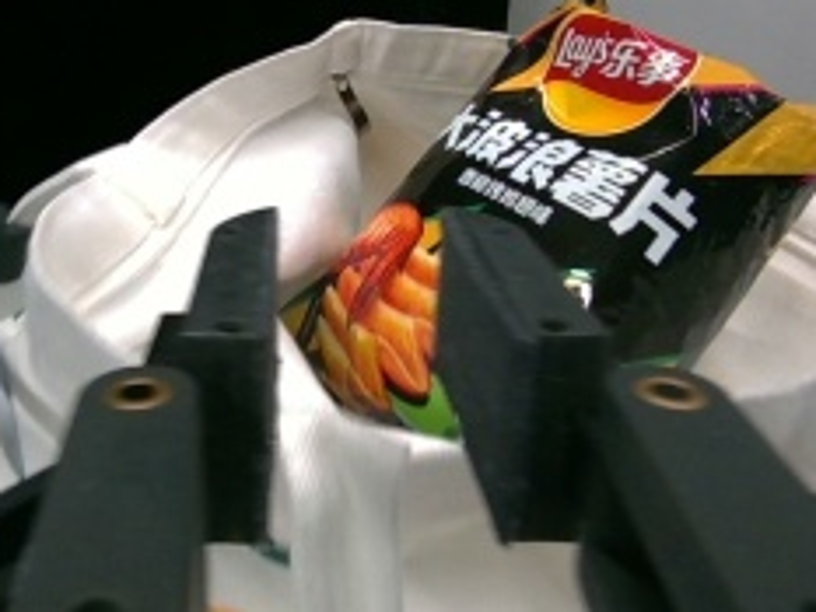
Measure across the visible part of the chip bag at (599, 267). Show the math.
Physical size ≈ 11.4 cm
Endpoints: (441, 132), (696, 351)
Apparent size = √((696 - 441)² + (351 - 132)²) = 336 px
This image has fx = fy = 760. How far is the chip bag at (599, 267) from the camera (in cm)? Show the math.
Distance = focal length · physical size / apparent size = 760 · 11.4 / 336 = 25.8 cm
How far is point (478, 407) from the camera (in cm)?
9.0
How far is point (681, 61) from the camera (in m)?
0.237
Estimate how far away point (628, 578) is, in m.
0.066
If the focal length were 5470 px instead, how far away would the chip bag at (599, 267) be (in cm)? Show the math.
Distance = focal length · physical size / apparent size = 5470 · 11.4 / 336 = 185.6 cm
